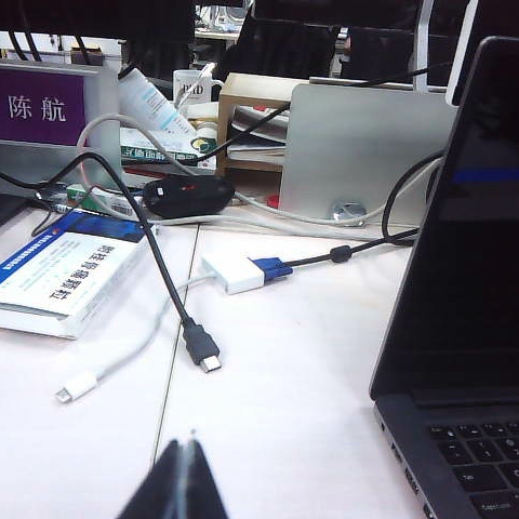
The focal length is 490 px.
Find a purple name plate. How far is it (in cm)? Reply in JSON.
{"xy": [44, 107], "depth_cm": 55.1}
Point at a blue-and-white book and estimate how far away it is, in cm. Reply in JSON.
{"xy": [55, 270], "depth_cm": 40.0}
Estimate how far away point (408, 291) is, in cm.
27.7
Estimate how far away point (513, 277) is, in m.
0.279
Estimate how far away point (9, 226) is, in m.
0.527
